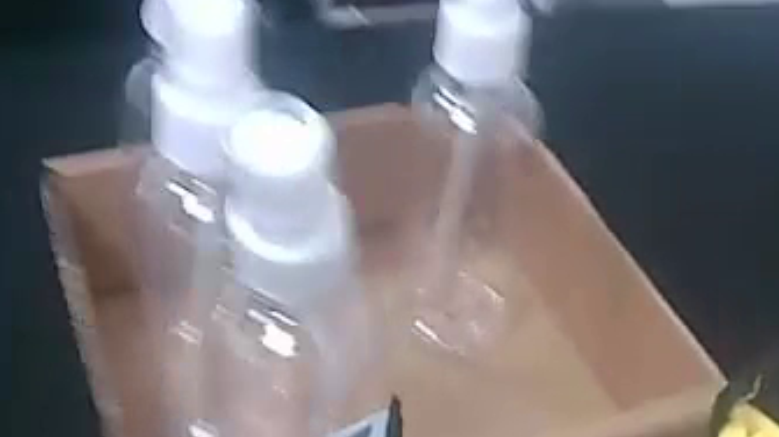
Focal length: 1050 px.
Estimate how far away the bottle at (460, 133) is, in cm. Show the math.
Actual span ≈ 3.4 cm
Edges: (419, 133), (533, 133)
Apparent span = 533 − 419 = 114 px
Depth = focal length × actual span / apparent span = 1050 × 3.4 / 114 = 31.3 cm
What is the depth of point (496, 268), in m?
0.386
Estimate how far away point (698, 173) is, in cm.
46.0
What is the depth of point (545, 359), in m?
0.358
